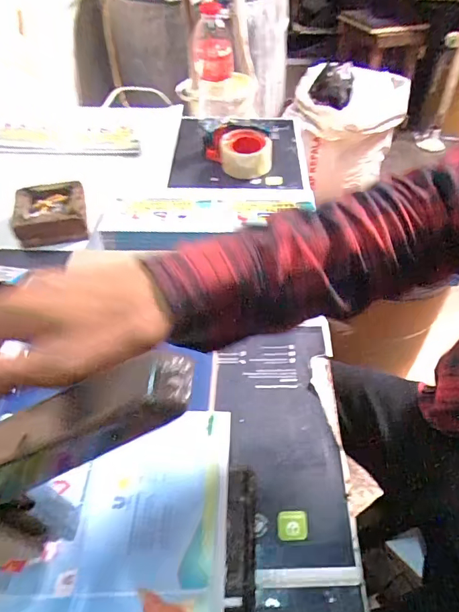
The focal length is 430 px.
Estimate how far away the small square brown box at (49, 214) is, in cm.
63.1
